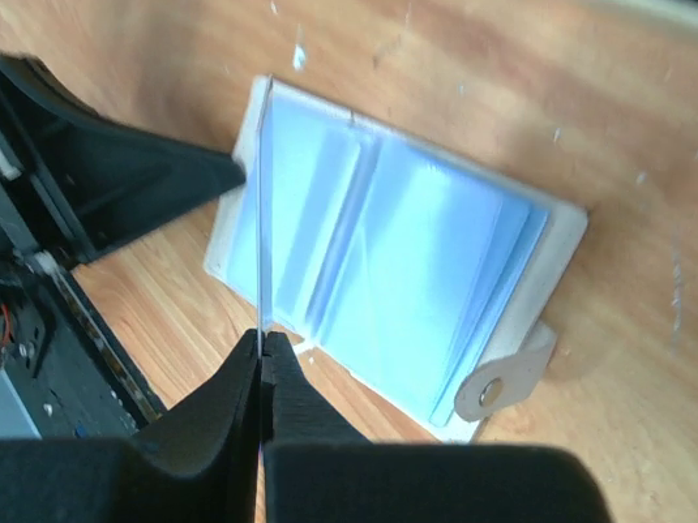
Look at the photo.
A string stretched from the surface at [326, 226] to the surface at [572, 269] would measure 0.102 metres.
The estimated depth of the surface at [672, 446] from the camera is 0.187 metres.
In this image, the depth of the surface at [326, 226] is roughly 0.252 metres.
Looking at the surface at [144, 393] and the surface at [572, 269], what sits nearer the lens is the surface at [572, 269].
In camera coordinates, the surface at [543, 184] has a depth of 0.201 metres.
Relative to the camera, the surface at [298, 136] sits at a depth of 0.256 metres.
